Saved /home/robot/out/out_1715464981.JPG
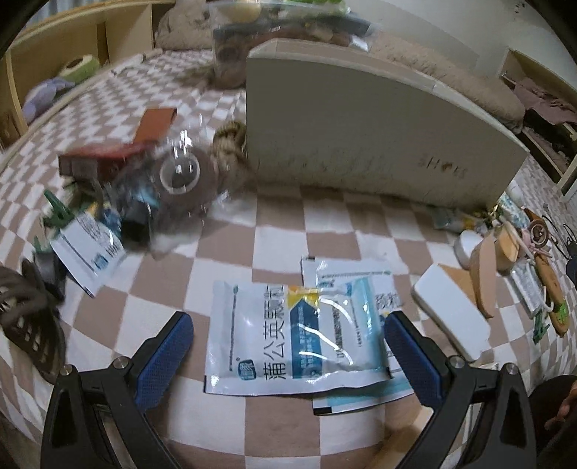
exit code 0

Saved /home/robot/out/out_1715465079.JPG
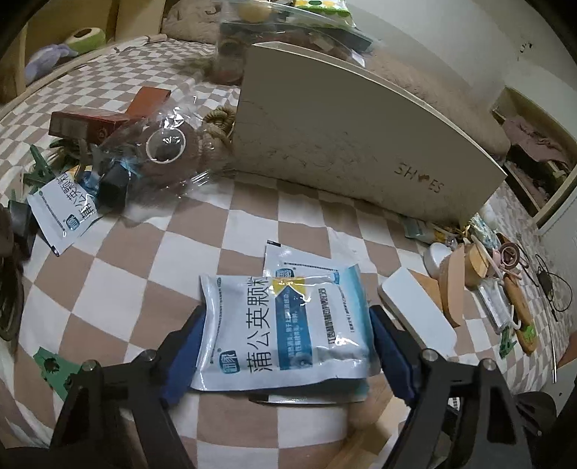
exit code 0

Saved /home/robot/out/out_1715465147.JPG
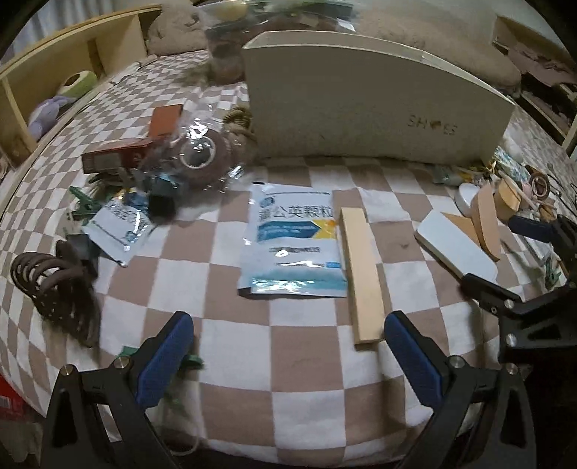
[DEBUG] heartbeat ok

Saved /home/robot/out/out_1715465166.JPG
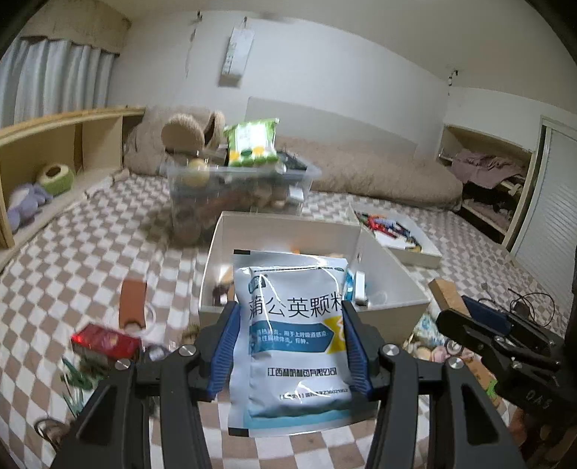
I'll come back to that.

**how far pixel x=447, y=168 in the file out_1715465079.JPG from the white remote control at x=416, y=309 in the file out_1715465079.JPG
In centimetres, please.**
14.4 cm.

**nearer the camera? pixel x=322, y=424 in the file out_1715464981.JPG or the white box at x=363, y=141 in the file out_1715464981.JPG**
Pixel x=322, y=424 in the file out_1715464981.JPG.

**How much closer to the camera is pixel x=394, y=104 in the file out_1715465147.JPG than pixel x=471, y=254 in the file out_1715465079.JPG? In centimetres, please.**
4.0 cm.

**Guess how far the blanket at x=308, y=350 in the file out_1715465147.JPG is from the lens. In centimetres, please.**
11.5 cm.

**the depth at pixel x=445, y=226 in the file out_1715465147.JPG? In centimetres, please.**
15.9 cm.

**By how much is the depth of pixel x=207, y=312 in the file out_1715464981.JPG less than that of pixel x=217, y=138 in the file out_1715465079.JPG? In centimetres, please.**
5.1 cm.

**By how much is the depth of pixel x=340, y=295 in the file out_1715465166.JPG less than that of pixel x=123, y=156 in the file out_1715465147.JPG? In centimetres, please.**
4.6 cm.

